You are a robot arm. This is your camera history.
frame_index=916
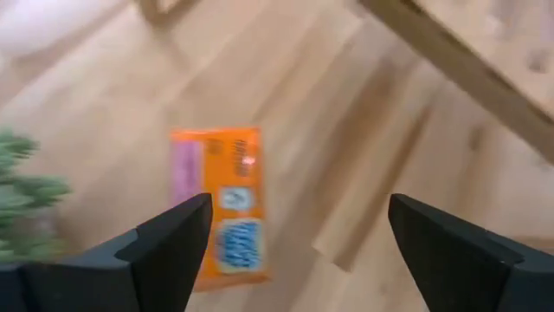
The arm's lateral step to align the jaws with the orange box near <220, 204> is four centimetres to the left.
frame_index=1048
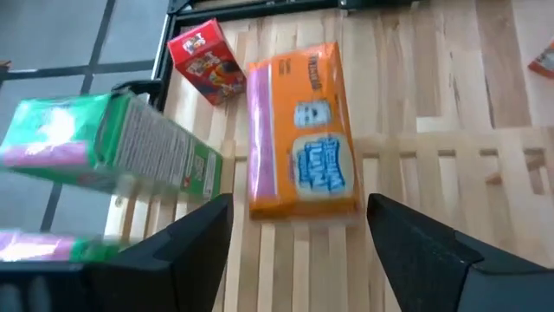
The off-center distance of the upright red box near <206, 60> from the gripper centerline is eleven centimetres to the left.
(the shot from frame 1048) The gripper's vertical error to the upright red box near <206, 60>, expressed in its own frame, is five centimetres up.
